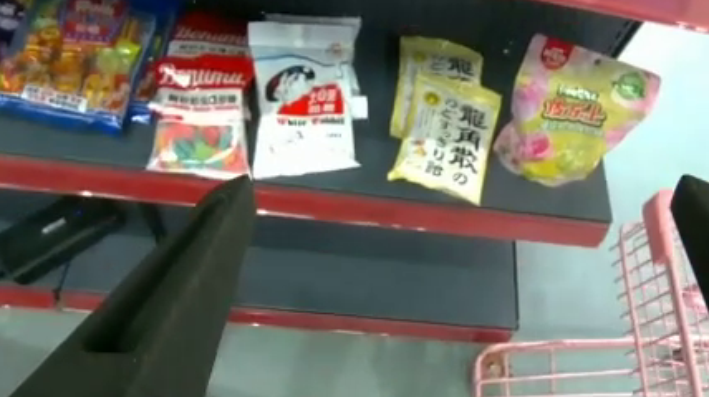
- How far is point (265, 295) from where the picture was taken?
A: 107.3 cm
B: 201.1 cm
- A: 107.3 cm
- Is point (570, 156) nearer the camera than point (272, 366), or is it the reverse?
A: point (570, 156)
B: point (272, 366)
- A: point (570, 156)
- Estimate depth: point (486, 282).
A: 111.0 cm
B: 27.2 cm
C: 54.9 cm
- A: 111.0 cm
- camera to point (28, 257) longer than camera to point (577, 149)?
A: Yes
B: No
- A: Yes
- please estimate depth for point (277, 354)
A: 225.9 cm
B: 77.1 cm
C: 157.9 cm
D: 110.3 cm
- D: 110.3 cm
